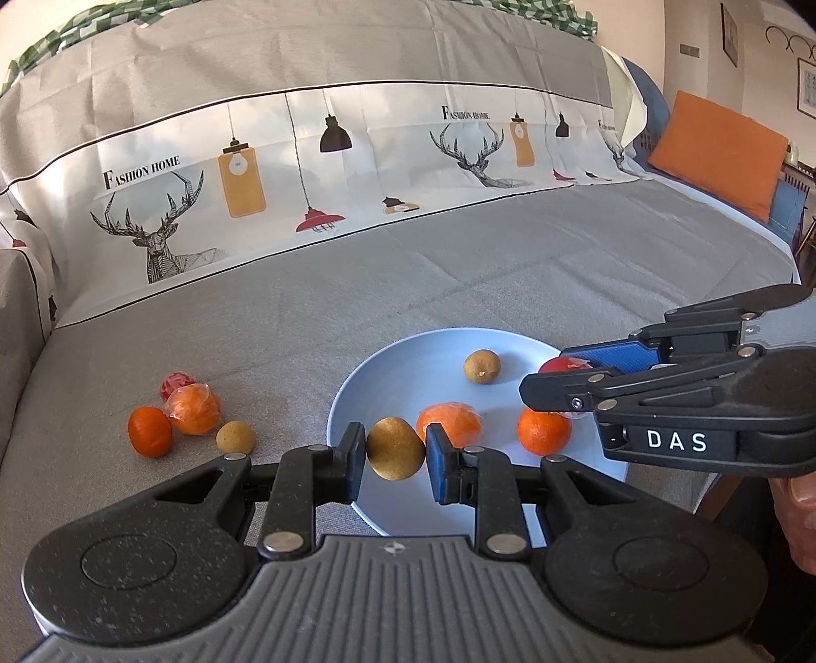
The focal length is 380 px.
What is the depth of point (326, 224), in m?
0.561
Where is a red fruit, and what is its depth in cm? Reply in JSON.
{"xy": [174, 381], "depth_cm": 26.5}
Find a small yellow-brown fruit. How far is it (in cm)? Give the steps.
Location: (483, 366)
Endpoints: (463, 366), (501, 366)
Size in the image = 501 - 463 = 38 px
True size ~ 2.9 cm
Distance from the camera = focal length * true size / size in the image = 380 * 2.9 / 38 = 29.0 cm
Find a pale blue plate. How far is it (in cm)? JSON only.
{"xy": [414, 374], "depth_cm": 29.6}
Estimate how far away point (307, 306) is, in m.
0.391
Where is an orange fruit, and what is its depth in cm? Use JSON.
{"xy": [542, 433], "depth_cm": 22.4}
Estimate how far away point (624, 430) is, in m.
0.101
